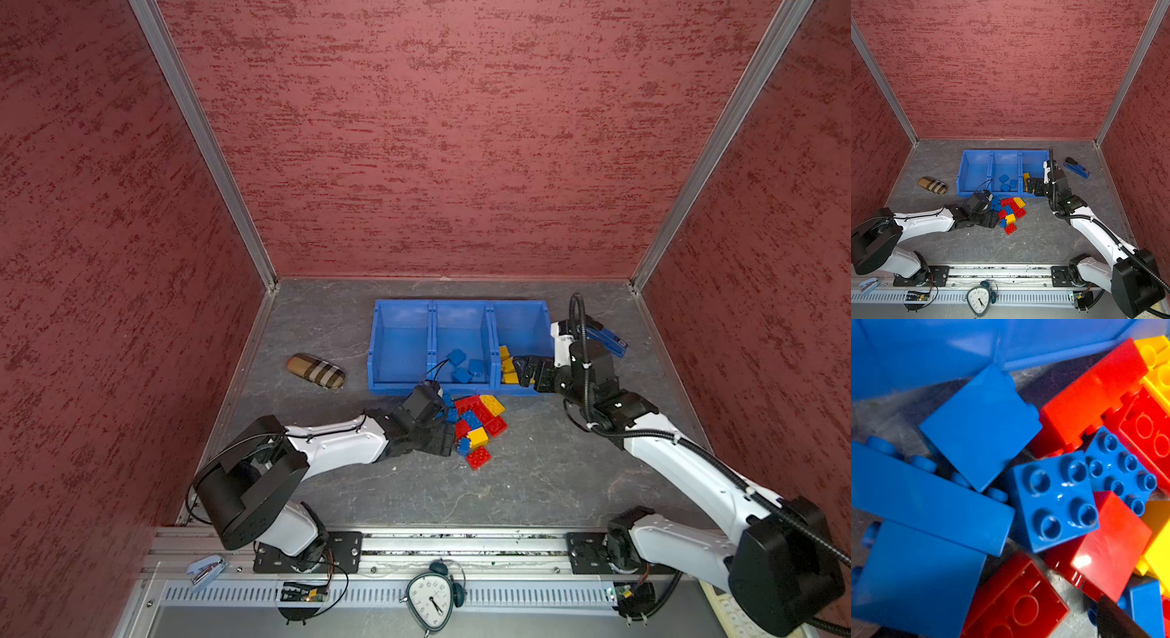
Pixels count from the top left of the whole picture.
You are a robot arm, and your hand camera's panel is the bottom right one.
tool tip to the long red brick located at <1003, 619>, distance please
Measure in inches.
roughly 0.3 inches
